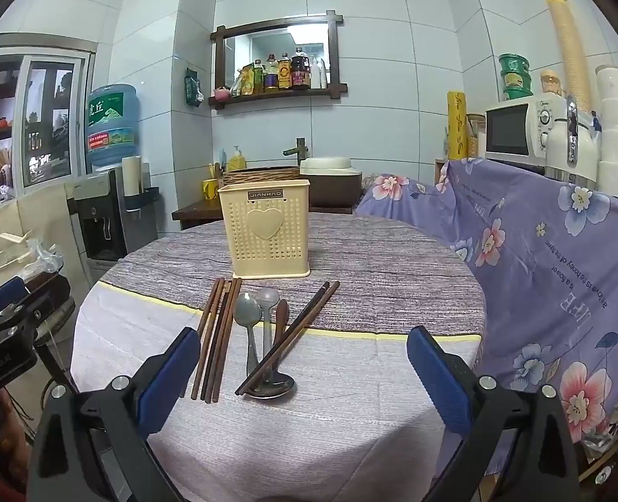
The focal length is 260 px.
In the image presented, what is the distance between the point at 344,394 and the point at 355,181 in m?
0.82

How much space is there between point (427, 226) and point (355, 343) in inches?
28.93

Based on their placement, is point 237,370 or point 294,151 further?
point 294,151

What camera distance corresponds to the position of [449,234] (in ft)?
3.00

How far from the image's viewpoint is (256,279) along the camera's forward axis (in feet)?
1.40

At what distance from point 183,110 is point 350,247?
1.09m

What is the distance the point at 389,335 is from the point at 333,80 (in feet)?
4.30

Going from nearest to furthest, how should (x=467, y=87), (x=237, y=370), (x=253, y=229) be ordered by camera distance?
(x=237, y=370), (x=253, y=229), (x=467, y=87)

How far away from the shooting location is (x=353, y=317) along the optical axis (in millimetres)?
319

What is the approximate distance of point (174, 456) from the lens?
0.13m

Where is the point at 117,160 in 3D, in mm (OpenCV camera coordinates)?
(-870, -418, 875)

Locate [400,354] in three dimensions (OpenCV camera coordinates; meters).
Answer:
(0.099, 0.111, 0.249)

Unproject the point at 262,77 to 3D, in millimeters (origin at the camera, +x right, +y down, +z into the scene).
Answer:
(-240, -928, 1125)

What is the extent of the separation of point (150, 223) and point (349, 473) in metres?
1.29

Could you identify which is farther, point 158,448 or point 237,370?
point 237,370

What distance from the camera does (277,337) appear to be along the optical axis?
0.28 m

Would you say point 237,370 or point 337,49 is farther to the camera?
point 337,49

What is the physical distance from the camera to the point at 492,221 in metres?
0.67

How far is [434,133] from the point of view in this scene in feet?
3.90

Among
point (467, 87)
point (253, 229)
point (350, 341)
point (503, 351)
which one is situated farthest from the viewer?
point (467, 87)

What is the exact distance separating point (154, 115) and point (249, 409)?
1280 mm

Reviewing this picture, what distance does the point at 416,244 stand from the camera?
544 mm

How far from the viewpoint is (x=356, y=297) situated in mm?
360
